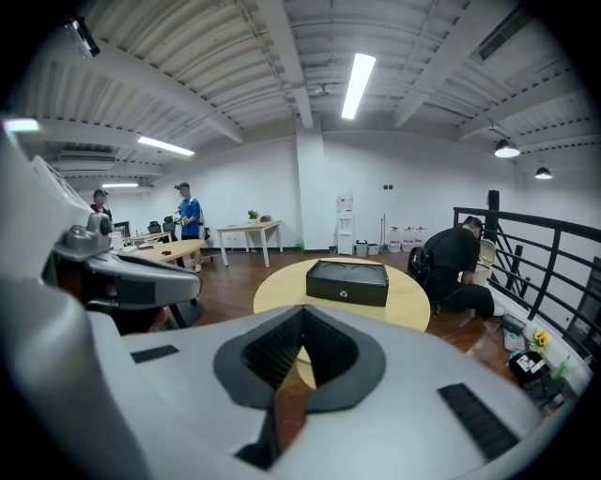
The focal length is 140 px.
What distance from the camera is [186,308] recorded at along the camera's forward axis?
127.5 cm

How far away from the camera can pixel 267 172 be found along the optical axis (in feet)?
9.958

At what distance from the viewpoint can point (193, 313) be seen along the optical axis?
4.039 feet

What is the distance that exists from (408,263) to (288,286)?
47.90 inches

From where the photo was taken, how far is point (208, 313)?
1.293 meters

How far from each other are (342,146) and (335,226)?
1724 millimetres

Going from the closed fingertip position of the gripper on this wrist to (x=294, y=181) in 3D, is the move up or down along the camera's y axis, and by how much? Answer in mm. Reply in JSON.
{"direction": "up", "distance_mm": 1285}

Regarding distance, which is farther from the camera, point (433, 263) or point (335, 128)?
point (335, 128)

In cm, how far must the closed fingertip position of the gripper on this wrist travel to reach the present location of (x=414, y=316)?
38.9

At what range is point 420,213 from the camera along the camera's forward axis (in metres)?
2.576

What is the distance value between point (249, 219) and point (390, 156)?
3343 mm

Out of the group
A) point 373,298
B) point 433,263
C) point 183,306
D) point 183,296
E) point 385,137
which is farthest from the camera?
point 385,137

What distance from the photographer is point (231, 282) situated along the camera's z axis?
1.967 metres

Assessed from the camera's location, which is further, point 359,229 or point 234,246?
point 234,246

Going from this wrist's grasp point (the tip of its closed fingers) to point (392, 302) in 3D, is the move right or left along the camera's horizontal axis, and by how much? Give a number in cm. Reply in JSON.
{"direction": "right", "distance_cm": 28.0}

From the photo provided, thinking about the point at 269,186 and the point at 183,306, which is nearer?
the point at 183,306

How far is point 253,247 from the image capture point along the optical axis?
3.455 meters

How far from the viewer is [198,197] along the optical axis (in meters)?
3.478

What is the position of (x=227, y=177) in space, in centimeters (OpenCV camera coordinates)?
(-188.5, -151.5, 321.0)

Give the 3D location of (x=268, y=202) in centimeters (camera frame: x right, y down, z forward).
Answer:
(-78.8, -79.8, 319.3)

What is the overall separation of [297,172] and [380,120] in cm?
220.5

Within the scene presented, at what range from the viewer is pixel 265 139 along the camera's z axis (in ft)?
9.328

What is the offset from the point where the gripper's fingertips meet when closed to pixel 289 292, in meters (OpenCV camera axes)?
(-0.037, 0.140, 0.372)

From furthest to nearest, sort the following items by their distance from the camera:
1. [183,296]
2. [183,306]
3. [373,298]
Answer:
[183,306] > [373,298] > [183,296]

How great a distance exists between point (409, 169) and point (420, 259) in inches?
101.66

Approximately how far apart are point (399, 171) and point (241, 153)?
11.925 ft

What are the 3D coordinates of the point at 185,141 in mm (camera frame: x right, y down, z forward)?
(-2940, -2432, 2565)
